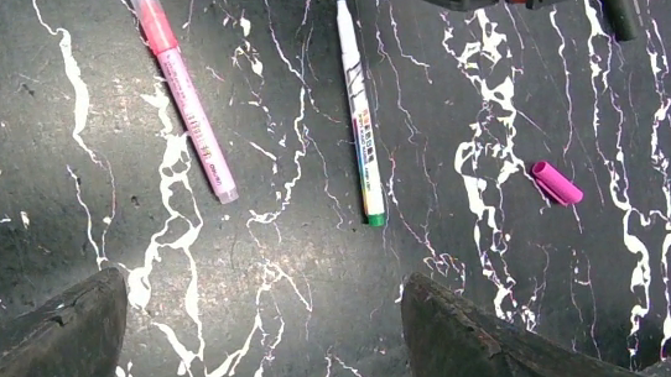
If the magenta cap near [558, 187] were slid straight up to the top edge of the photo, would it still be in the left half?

no

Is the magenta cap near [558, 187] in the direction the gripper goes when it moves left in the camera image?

no

